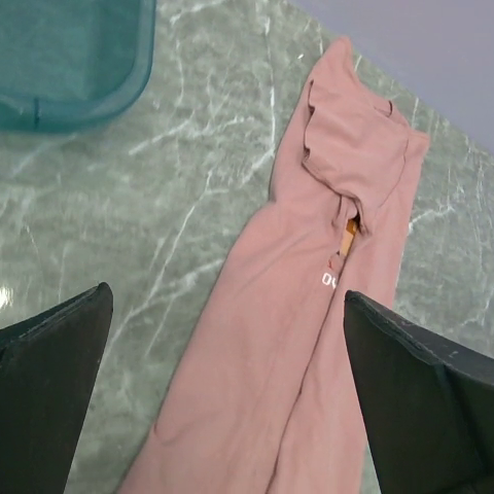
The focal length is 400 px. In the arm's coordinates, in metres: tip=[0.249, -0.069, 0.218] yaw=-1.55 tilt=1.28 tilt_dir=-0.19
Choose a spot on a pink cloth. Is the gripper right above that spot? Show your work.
Pink cloth: at (260, 417)
Spot straight below the gripper: (82, 341)
Error right in the picture ~ 0.173 m
Error up in the picture ~ -0.060 m
Picture right, in the arm's axes = (cos(yaw), sin(yaw)) = (cos(-1.55), sin(-1.55)) = (0.021, -1.000)
Picture up, in the arm's axes = (-sin(yaw), cos(yaw)) = (1.000, 0.021)
Move = error right * picture right + error up * picture up = 0.173 * (0.021, -1.000) + (-0.060) * (1.000, 0.021) = (-0.056, -0.174) m
Target = tip + move = (0.249, -0.069) + (-0.056, -0.174) = (0.193, -0.243) m
Distance to move = sqrt((-0.056)**2 + (-0.174)**2) = 0.183 m
Lined up (within 0.02 m)? 0.183 >= 0.02, so no
